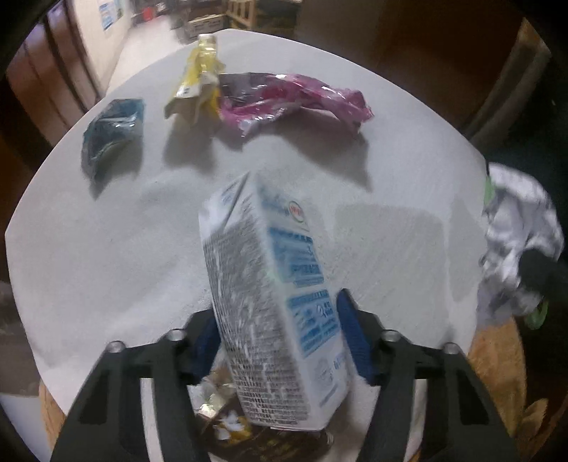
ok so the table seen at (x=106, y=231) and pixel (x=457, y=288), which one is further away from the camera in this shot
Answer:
pixel (x=457, y=288)
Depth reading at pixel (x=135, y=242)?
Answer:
12.5 cm
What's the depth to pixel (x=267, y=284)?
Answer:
7.4 cm
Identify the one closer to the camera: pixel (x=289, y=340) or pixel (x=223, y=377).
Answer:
pixel (x=289, y=340)
